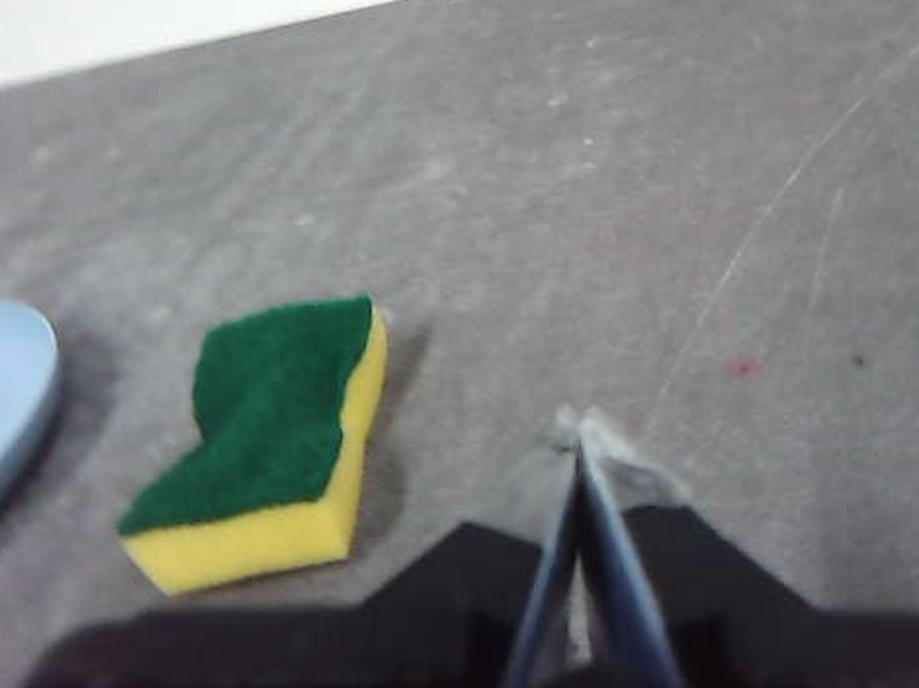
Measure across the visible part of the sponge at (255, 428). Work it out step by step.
Real span ≈ 10.3 cm
Edge pixels: (224, 584), (281, 306)
Span in pixels = √((281 - 224)² + (584 - 306)²) = 284 px
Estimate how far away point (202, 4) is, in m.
0.796
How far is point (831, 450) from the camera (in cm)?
26.5
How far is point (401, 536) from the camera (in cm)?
28.0
